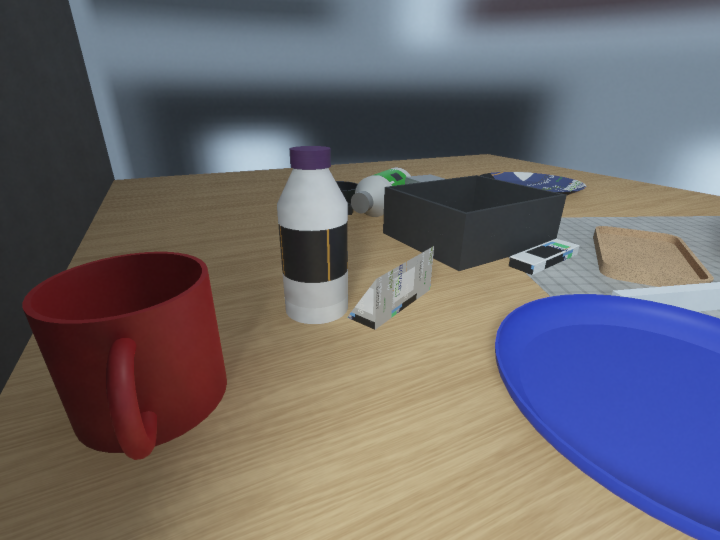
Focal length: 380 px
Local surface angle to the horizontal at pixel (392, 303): 90 degrees
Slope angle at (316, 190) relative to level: 62 degrees
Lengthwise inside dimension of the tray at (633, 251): 147 mm
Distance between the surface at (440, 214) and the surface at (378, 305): 161 mm
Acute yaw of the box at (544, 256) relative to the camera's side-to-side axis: 37 degrees
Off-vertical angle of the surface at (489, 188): 0 degrees
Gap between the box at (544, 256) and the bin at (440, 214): 8 mm
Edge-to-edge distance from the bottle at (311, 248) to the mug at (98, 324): 71 mm
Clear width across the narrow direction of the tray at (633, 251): 85 mm
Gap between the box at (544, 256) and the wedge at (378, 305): 111 mm
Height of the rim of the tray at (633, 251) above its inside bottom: 9 mm
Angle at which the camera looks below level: 25 degrees
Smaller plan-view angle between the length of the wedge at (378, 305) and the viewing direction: 38 degrees
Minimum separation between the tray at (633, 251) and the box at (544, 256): 21 mm
